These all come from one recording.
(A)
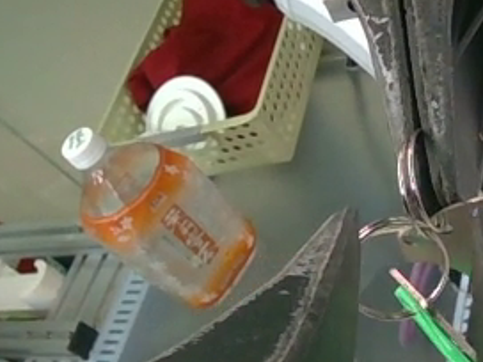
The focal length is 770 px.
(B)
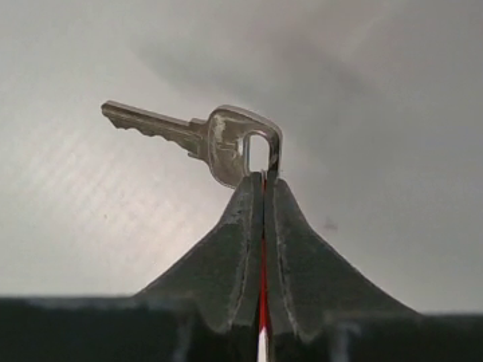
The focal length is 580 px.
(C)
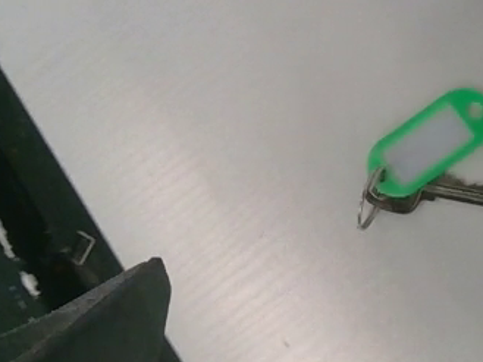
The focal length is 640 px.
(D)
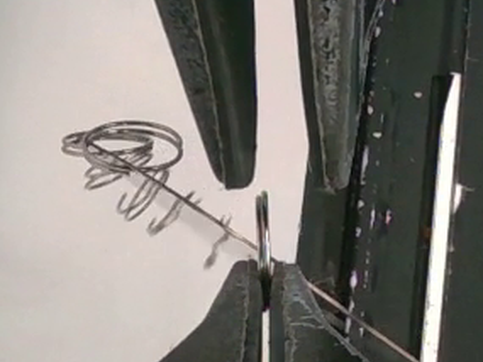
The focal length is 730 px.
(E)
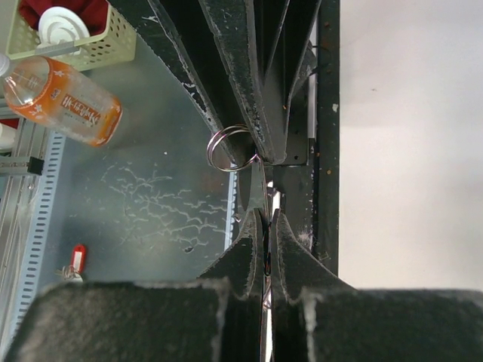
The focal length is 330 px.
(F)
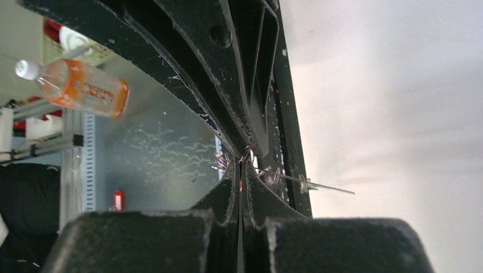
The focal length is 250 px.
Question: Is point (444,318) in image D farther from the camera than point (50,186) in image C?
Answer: yes

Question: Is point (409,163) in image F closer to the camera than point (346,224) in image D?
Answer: yes

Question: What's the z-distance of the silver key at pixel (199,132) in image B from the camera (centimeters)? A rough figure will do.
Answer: 17 cm

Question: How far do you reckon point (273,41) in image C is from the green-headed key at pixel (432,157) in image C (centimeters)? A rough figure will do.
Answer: 7 cm

